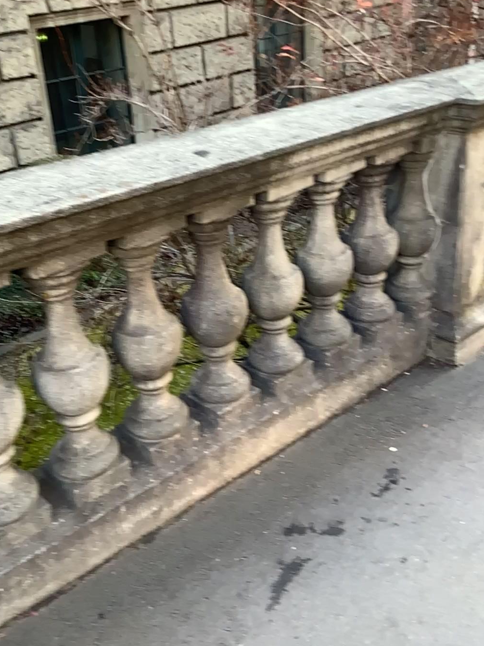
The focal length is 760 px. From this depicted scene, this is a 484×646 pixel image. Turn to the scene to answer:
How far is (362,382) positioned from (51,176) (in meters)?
1.47

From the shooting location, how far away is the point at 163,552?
2152 mm

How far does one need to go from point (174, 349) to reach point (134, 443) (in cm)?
28

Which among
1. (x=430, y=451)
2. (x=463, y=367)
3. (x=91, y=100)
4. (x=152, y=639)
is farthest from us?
(x=91, y=100)

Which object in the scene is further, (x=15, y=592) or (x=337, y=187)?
(x=337, y=187)

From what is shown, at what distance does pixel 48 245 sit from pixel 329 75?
1657 mm

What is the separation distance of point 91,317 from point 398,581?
1079 mm

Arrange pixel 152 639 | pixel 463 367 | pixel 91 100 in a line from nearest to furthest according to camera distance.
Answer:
pixel 152 639 → pixel 463 367 → pixel 91 100

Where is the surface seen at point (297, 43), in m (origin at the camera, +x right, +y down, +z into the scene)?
(0.23, -1.17, 3.14)

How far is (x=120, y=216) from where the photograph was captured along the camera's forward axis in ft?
5.87

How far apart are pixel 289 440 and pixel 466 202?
1.13m

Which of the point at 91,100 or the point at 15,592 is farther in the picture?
the point at 91,100

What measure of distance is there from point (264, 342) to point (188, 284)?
0.43 metres

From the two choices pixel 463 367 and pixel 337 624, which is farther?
pixel 463 367

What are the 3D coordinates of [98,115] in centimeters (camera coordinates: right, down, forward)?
(-65, -94, 337)

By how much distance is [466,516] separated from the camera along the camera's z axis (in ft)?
7.49

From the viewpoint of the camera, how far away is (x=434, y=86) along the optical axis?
8.64ft

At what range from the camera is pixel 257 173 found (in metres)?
2.05

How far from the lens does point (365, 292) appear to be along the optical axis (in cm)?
283

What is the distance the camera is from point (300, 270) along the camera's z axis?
8.50ft

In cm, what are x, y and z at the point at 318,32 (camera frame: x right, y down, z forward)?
(29, -110, 282)

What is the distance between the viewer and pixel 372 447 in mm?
2576

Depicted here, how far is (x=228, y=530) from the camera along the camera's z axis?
2.23 metres
